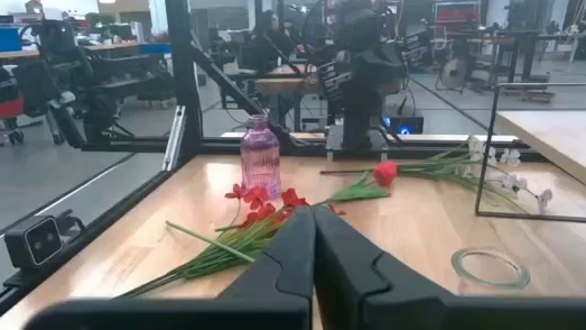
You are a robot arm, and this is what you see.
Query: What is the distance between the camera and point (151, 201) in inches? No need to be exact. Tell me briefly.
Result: Looks like 23 inches.
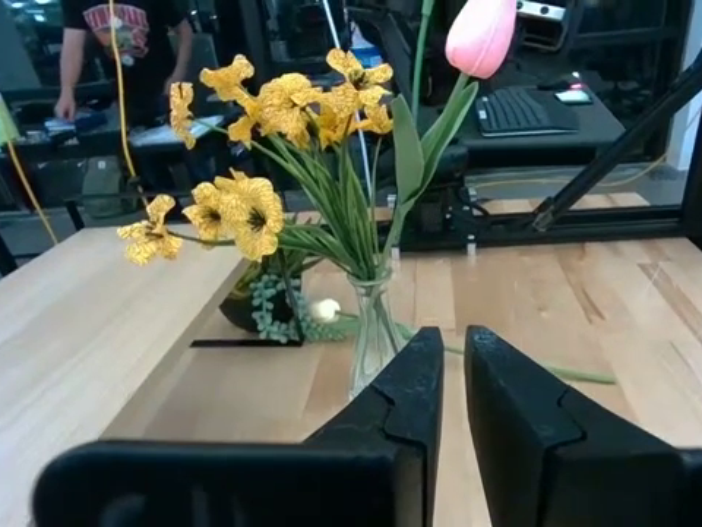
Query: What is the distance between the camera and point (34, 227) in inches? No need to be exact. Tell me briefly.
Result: Looks like 125 inches.
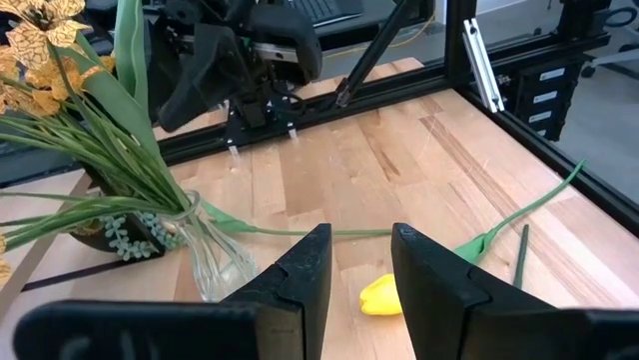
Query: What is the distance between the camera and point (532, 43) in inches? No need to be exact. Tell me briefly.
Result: Looks like 24 inches.
